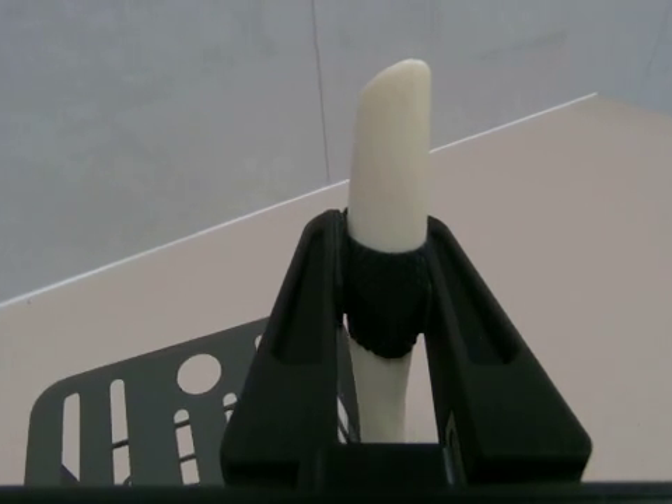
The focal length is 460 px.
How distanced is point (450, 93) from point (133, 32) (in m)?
0.374

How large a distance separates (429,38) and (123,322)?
1.459 feet

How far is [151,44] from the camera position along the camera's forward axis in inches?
15.58

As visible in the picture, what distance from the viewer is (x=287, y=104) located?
0.488 m

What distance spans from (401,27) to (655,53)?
53.5 cm

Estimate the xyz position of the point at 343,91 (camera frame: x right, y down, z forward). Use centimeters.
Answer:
(0.9, -17.7, 51.1)

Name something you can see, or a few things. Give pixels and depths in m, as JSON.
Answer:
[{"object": "white utensil", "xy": [391, 133], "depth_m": 0.082}]

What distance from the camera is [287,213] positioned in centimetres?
54.3

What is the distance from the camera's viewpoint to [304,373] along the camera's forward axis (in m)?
0.072

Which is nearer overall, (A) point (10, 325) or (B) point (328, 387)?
(B) point (328, 387)

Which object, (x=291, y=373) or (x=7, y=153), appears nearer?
(x=291, y=373)

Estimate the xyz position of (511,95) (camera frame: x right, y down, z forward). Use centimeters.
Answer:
(24.7, -21.9, 64.4)

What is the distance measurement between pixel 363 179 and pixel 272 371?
0.039 metres

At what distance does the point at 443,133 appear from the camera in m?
0.616

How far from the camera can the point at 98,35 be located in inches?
14.72

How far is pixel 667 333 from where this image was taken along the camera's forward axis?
39.4 cm

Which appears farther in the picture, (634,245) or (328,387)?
(634,245)

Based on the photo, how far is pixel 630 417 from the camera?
34.0 centimetres
